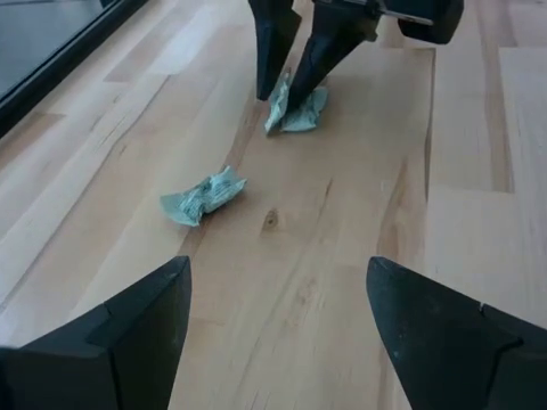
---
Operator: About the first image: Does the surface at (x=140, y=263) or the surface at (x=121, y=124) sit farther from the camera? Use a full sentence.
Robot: Given the surface at (x=140, y=263) and the surface at (x=121, y=124), the farther one from the lens is the surface at (x=121, y=124).
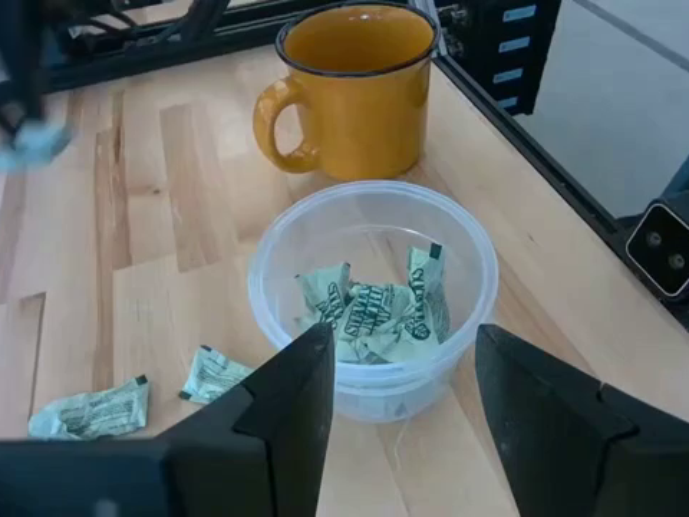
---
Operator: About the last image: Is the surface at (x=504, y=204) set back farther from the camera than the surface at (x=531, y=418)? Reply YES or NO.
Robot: YES.
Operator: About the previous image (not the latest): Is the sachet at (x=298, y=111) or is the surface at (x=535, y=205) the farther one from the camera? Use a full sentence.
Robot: Ranking the sachet at (x=298, y=111) and the surface at (x=535, y=205) by depth, the farther comes out as the sachet at (x=298, y=111).
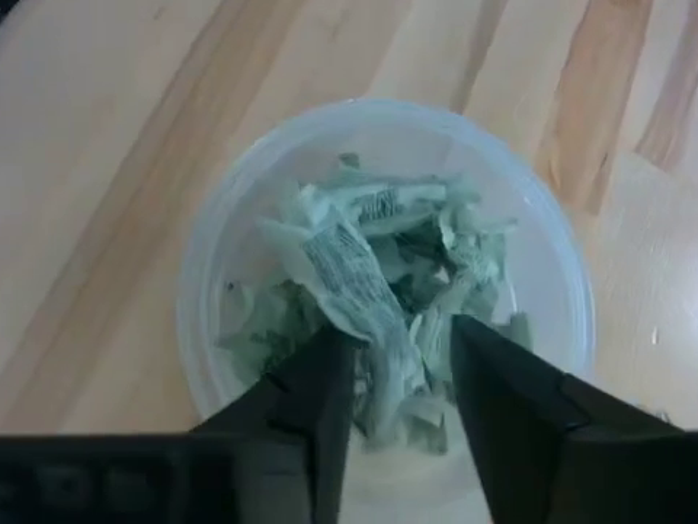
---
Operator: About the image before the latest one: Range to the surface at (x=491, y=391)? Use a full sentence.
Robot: As far as I can tell, the surface at (x=491, y=391) is 9.4cm from the camera.
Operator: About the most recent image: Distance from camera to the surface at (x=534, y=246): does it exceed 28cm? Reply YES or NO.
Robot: NO.
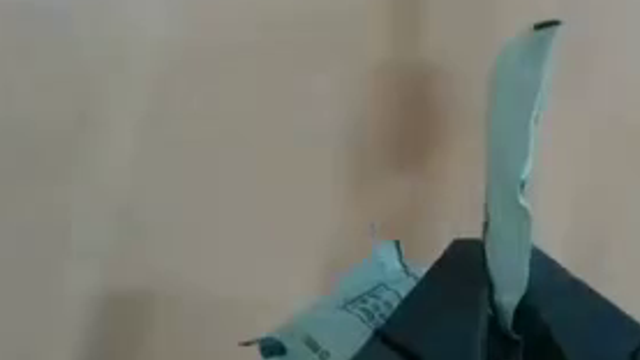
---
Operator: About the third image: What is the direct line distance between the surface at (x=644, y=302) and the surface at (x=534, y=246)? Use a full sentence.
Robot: The straight-line distance between the surface at (x=644, y=302) and the surface at (x=534, y=246) is 14.5cm.
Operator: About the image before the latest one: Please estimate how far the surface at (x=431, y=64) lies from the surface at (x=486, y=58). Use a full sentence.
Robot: Taking depth into account, the surface at (x=431, y=64) and the surface at (x=486, y=58) are 3.3cm apart.
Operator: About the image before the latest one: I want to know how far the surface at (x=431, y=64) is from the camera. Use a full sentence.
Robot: The range from the camera to the surface at (x=431, y=64) is 23.5cm.
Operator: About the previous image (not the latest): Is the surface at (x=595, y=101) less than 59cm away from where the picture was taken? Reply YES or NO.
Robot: YES.
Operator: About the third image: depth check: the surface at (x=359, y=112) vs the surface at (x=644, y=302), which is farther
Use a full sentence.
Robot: Of the surface at (x=359, y=112) and the surface at (x=644, y=302), the more distant from the viewpoint is the surface at (x=644, y=302).
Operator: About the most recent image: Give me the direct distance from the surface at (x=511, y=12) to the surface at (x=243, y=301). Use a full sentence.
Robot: distance from the surface at (x=511, y=12) to the surface at (x=243, y=301) is roughly 10.1cm
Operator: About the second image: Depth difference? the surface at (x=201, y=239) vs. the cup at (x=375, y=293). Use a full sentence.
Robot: The surface at (x=201, y=239) is more remote from the camera than the cup at (x=375, y=293) by 12.2cm.
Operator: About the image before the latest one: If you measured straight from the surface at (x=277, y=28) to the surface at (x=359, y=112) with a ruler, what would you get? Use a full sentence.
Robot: The actual distance between the surface at (x=277, y=28) and the surface at (x=359, y=112) is close to 12.3cm.
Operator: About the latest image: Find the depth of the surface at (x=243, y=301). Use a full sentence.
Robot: Seen from the camera, the surface at (x=243, y=301) lies at a depth of 15.1cm.
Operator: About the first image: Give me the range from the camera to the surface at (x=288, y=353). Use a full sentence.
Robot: Relative to the camera, the surface at (x=288, y=353) sits at a depth of 16.8cm.
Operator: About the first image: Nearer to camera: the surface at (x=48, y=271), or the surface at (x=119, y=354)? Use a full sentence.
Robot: Measured from the camera, the closer of the surface at (x=48, y=271) and the surface at (x=119, y=354) is the surface at (x=119, y=354).
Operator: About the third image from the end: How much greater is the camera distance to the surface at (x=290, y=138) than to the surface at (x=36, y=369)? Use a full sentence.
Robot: How much farther the surface at (x=290, y=138) is than the surface at (x=36, y=369) from the camera: 12.2cm.
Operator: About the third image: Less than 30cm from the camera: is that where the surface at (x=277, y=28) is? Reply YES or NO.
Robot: YES.
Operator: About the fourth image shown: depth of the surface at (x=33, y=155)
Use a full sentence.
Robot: The range from the camera to the surface at (x=33, y=155) is 16.8cm.
